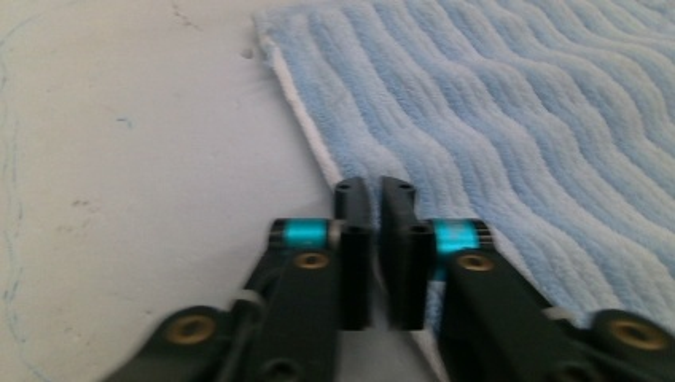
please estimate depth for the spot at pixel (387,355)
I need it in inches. 3.5 inches
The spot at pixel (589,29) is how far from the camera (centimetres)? 18.9 centimetres
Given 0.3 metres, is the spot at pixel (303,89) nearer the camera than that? yep
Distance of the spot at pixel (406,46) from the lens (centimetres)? 16.4 centimetres
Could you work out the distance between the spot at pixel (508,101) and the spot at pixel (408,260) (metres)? 0.108 metres
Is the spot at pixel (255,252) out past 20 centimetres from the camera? nope
